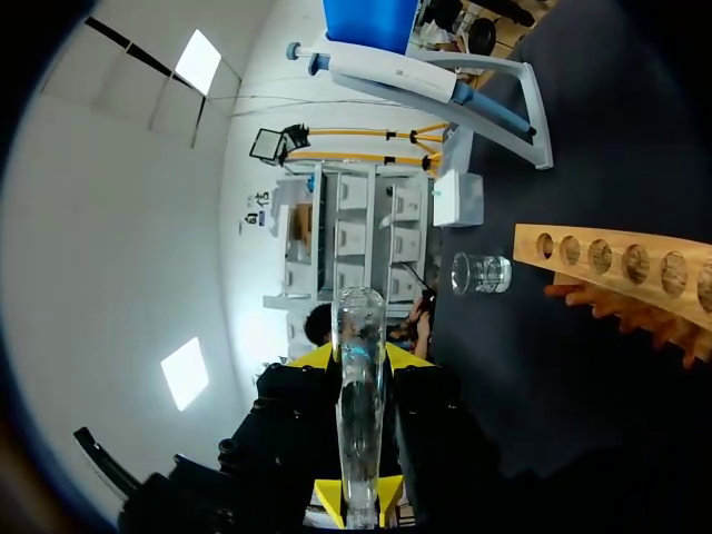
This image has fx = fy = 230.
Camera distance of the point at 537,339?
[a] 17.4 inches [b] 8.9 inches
b
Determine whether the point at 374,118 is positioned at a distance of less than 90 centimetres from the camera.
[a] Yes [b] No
b
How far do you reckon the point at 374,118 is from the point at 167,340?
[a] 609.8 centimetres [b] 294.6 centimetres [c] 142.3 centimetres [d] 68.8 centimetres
b
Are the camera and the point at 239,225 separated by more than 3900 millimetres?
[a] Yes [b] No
b
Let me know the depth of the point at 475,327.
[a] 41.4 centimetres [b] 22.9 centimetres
a
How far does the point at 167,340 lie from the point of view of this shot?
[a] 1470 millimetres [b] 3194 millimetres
a
